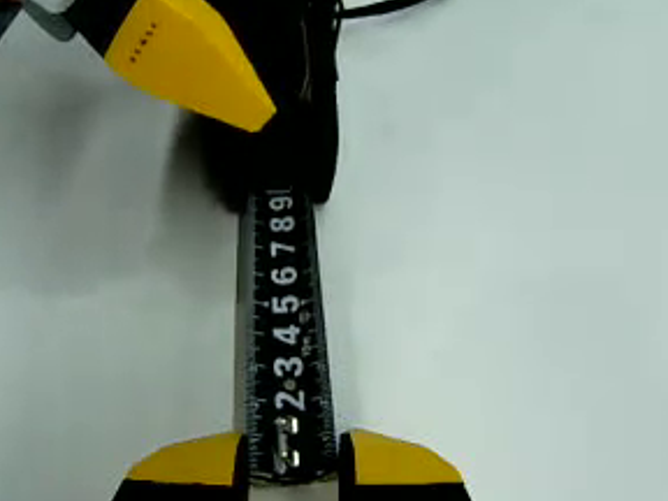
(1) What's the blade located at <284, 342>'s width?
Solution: 0.8 inches.
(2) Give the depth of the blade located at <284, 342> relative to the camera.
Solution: 4.9 inches.
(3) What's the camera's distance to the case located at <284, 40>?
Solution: 6.1 inches.
